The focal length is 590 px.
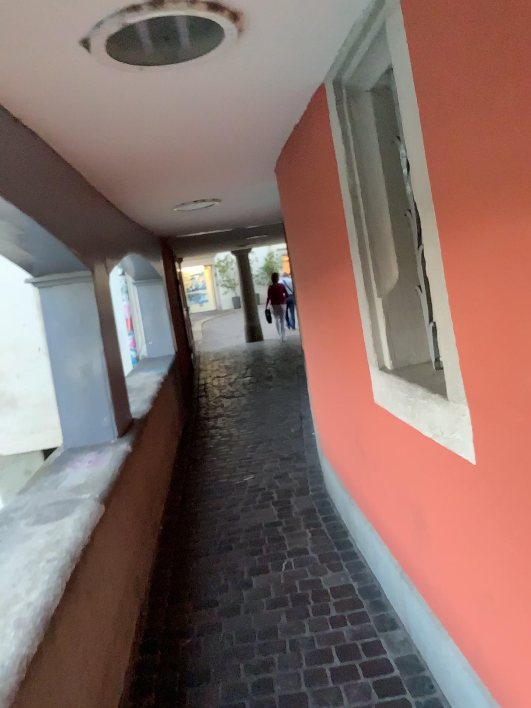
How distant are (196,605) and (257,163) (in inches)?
86.6

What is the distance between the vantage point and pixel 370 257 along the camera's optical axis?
209cm

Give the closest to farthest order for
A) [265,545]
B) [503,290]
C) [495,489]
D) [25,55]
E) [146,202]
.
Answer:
[503,290] → [495,489] → [25,55] → [265,545] → [146,202]

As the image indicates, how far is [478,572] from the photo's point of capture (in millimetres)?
1416

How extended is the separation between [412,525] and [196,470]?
2.54 meters

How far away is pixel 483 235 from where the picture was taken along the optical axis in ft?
3.61

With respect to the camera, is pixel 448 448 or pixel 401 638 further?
pixel 401 638

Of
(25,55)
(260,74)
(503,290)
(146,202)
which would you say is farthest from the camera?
(146,202)

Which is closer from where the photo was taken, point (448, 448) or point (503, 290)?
point (503, 290)

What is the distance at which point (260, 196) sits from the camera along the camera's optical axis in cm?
450

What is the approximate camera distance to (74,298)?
300cm

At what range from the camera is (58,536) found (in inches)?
73.6

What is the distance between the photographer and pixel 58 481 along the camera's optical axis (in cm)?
247

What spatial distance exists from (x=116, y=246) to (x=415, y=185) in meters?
2.72

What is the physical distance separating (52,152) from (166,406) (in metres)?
2.26

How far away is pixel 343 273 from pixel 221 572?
1.46 metres

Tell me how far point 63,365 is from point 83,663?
1689 millimetres

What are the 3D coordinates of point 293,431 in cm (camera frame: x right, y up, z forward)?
(24, -71, 496)

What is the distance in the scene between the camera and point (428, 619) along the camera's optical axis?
1.84m

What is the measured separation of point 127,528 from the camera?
2408mm

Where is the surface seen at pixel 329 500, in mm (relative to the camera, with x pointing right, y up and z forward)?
(354, -841, 3230)

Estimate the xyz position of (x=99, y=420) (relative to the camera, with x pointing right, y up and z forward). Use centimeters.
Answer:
(-85, -38, 305)

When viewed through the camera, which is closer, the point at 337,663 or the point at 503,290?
the point at 503,290
